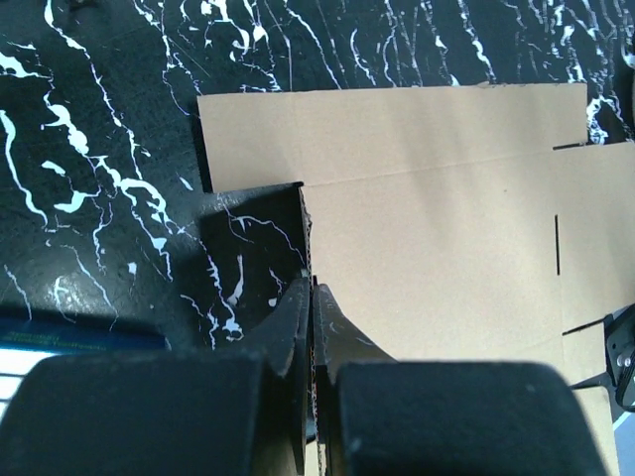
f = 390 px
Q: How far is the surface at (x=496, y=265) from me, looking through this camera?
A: 13.3 inches
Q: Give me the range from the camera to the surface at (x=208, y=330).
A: 9.7 inches
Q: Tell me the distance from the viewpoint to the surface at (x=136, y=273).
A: 9.0 inches
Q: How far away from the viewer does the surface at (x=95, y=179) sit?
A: 8.5 inches
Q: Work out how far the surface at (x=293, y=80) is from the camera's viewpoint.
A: 10.2 inches
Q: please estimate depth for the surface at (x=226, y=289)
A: 9.8 inches
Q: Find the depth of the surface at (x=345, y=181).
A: 10.6 inches
